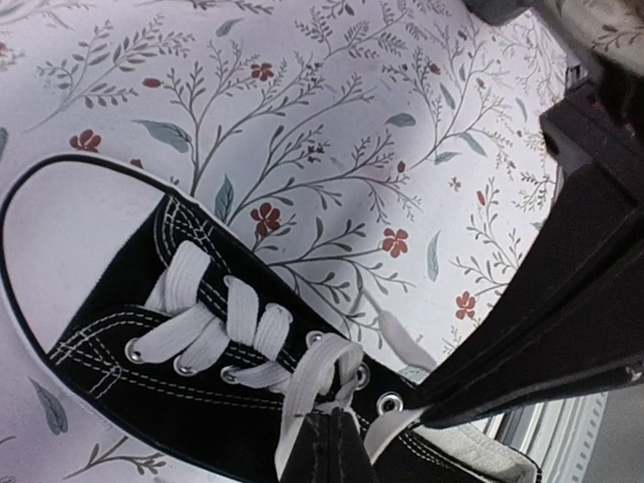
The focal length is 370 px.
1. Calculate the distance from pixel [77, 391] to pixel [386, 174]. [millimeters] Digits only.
188
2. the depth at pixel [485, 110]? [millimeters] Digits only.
272
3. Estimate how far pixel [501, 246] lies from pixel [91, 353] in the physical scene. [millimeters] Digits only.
248
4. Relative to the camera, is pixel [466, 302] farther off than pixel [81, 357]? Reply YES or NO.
YES.
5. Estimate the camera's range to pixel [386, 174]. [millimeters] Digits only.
210
